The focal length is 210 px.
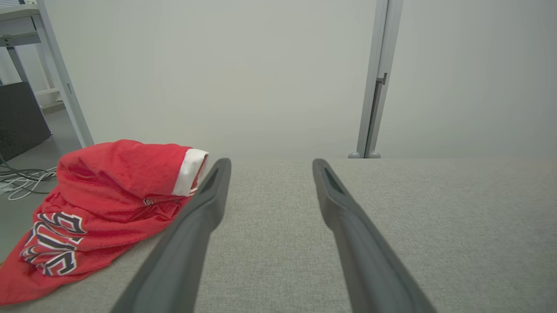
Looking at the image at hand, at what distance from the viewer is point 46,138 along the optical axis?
4.981 feet

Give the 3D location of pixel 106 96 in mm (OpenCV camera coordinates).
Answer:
(-581, -189, 702)

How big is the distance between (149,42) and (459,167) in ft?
2.773

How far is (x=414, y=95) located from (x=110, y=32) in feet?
3.105

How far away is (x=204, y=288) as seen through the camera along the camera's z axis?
206 mm

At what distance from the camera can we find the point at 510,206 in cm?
28.5

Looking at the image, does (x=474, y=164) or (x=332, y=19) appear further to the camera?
(x=332, y=19)

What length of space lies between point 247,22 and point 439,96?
620 mm

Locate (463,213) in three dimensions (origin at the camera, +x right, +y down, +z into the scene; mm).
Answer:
(249, 82, 277)

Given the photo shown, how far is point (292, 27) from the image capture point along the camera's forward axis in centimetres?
58.9

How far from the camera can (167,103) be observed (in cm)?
70.3

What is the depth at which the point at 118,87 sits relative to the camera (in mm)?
687

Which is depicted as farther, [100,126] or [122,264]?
[100,126]

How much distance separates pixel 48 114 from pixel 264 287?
327.1cm

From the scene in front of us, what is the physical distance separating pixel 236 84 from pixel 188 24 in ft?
0.692

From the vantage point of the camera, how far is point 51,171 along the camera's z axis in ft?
3.695

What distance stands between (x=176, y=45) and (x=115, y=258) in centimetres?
59.7

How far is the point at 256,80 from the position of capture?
2.154ft

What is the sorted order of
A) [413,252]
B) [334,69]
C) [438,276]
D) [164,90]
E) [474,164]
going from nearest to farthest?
[438,276] → [413,252] → [474,164] → [334,69] → [164,90]

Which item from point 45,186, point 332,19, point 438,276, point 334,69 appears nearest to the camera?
point 438,276

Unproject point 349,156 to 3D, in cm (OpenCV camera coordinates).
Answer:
(25.4, 1.5, 75.1)

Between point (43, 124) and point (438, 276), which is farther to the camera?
point (43, 124)

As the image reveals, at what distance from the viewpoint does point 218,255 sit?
0.238 meters
